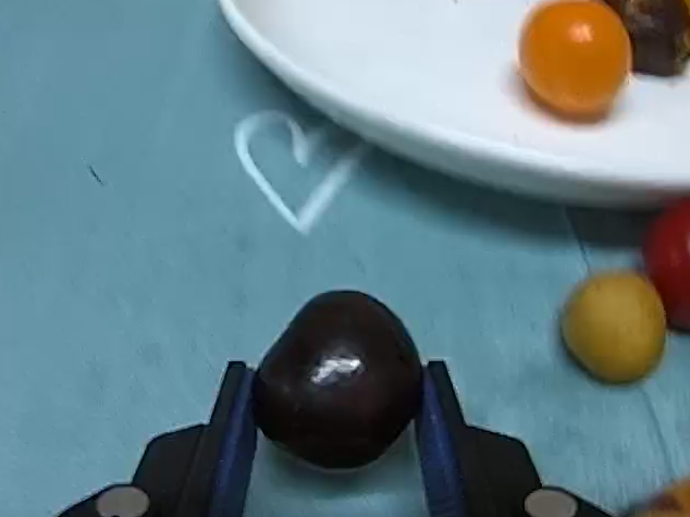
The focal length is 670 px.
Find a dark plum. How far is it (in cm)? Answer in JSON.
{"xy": [333, 344], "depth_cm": 11.0}
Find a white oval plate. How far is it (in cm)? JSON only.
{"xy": [365, 28], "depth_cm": 24.9}
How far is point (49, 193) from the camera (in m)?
0.19
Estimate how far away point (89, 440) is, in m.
0.14
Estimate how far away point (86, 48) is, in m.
0.25
